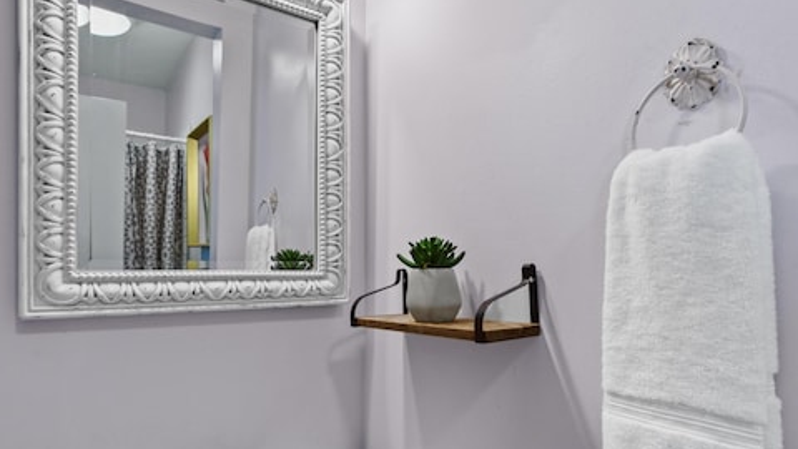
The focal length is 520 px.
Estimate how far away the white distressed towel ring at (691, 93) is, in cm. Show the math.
Edge pixels: (634, 111), (748, 111)
True size ≈ 15.4 cm
Size in the image = 748 − 634 = 114 px
Depth = focal length × true size / size in the image = 520 × 15.4 / 114 = 70.2 cm
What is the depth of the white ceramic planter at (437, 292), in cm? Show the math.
Edge pixels: (406, 296), (461, 296)
True size ≈ 10.1 cm
Size in the image = 461 − 406 = 55 px
Depth = focal length × true size / size in the image = 520 × 10.1 / 55 = 95.5 cm
